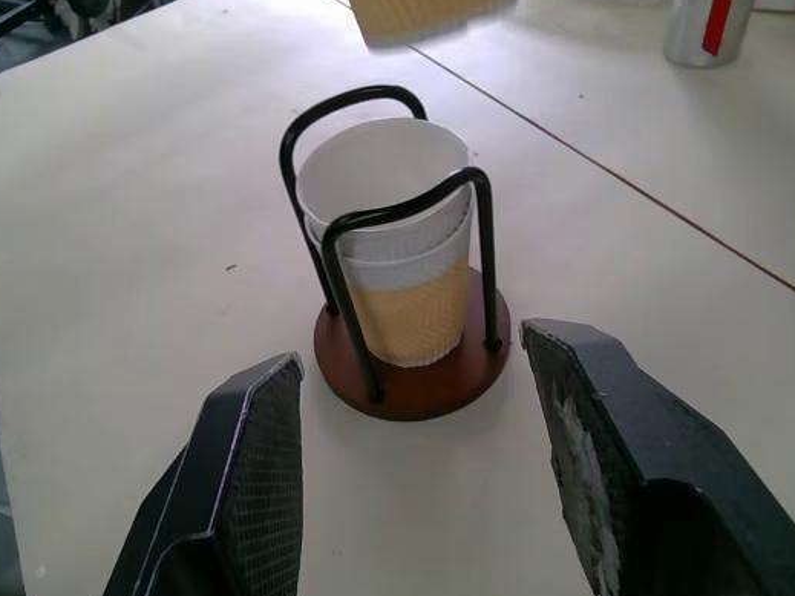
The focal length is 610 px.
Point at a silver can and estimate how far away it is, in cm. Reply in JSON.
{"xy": [706, 9], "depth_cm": 40.4}
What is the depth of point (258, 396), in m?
0.080
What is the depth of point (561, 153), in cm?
39.5
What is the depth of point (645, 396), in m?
0.069
